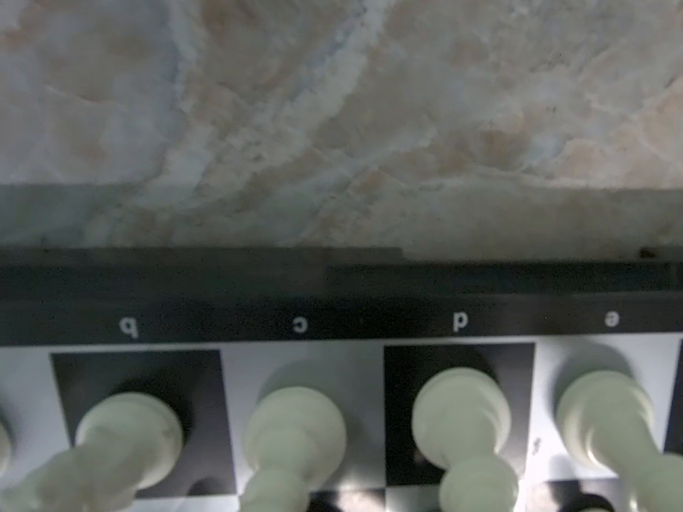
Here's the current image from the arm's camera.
(1) Give me the range from the camera to the black-and-grey checkered chessboard at (496, 280).
a: 3.5 in
b: 2.3 in
Solution: a
(2) How far is the spot at (160, 365) from me, looking through this camera?
a: 0.9 in
b: 1.8 in
c: 3.8 in
Solution: c
(3) If I'm looking through this camera, how far away is the spot at (395, 210)?
a: 2.3 in
b: 4.1 in
Solution: b
(4) Distance, the spot at (286, 503) to the black-and-grey checkered chessboard at (496, 280)?
a: 1.0 in
b: 4.2 in
c: 8.4 in
d: 2.1 in
Solution: d
